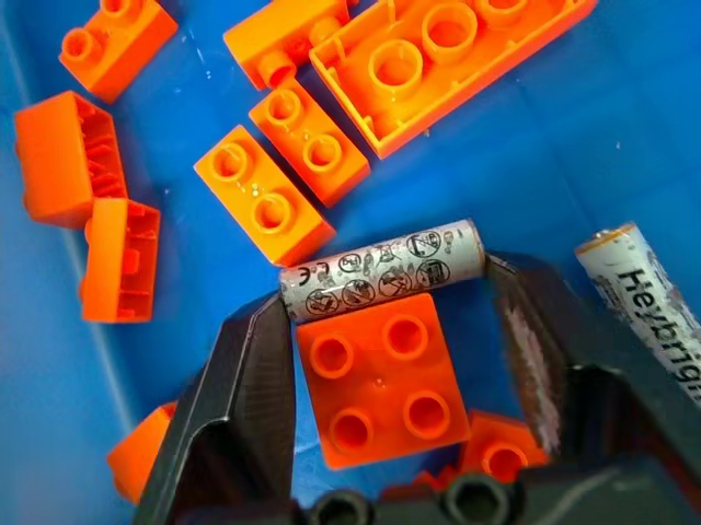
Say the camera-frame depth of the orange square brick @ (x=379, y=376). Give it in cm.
About 9 cm
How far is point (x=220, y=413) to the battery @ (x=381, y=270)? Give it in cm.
About 5 cm
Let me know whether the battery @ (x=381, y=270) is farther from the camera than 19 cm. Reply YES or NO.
NO
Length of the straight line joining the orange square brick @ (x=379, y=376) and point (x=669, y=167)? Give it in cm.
About 9 cm
